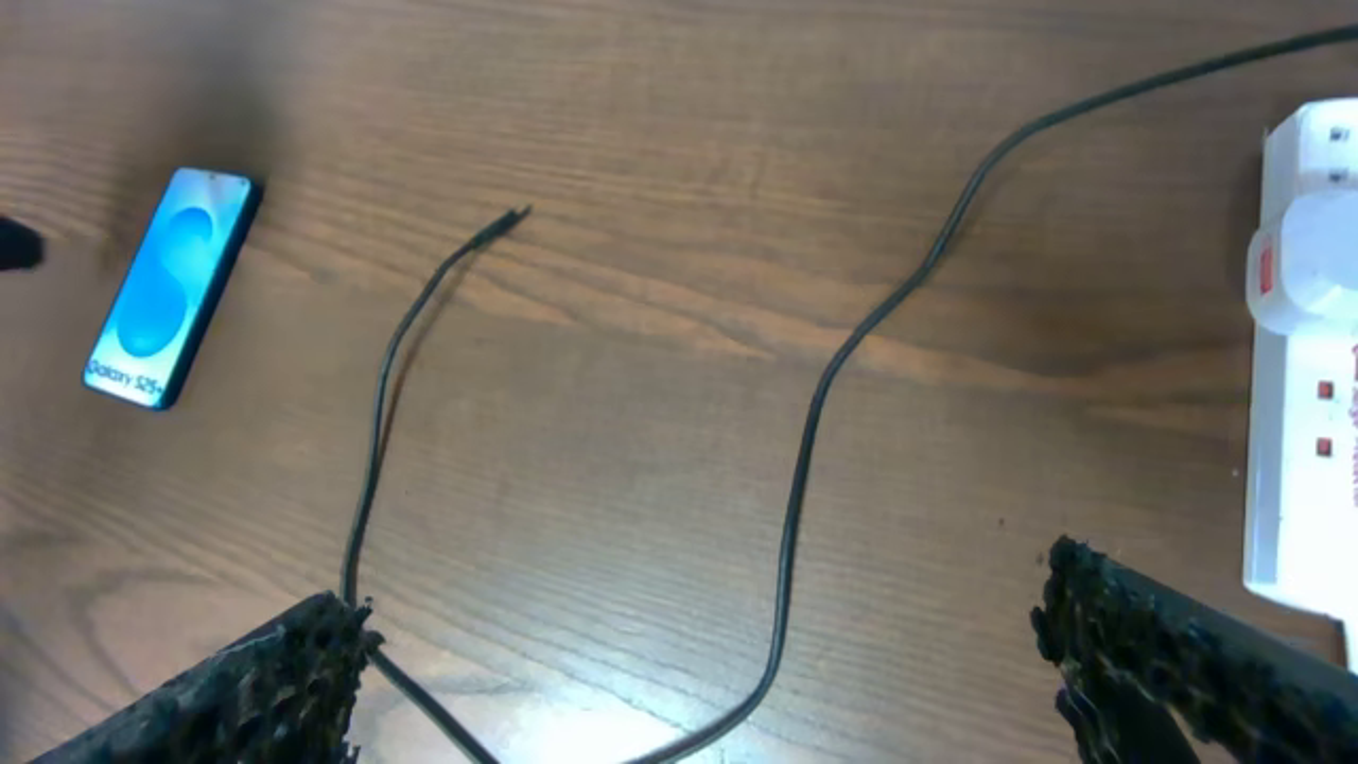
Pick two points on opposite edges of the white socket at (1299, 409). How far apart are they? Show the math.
True size ≈ 20.0 cm
Edge pixels: (1299, 107), (1299, 610)
Apparent size = 610 - 107 = 503 px
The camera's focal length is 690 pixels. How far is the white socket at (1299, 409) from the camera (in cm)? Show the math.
Depth = focal length × true size / apparent size = 690 × 20.0 / 503 = 27.4 cm
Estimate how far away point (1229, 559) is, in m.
0.273
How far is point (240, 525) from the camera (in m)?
0.388
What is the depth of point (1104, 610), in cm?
8.2
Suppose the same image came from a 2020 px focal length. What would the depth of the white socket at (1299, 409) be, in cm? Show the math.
Depth = focal length × true size / apparent size = 2020 × 20.0 / 503 = 80.3 cm
